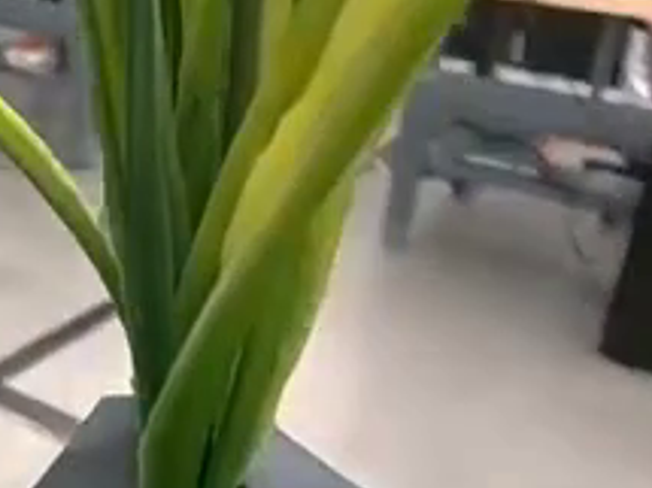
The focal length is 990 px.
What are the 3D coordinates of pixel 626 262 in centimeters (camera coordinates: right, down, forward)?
(70.0, 4.8, 259.6)

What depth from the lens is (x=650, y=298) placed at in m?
2.60

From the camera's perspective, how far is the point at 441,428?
2.31m

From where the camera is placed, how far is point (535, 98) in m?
3.00

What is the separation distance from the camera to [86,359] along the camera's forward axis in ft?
7.49

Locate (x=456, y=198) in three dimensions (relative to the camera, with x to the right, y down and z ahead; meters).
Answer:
(0.428, -0.154, 3.612)

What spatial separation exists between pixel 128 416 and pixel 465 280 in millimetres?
2972

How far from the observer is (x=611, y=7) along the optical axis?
2.69 meters

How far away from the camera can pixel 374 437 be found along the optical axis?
2243mm

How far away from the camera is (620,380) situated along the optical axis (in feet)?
8.56

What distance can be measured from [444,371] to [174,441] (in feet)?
8.20

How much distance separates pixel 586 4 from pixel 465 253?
2.778 ft

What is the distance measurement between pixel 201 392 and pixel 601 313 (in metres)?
2.95

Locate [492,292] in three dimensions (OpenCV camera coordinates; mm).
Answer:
(453, 141, 2973)

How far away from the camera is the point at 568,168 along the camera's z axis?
3168mm

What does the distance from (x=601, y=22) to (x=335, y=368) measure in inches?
52.12

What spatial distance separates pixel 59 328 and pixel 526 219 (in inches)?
68.17

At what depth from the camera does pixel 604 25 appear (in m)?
3.08
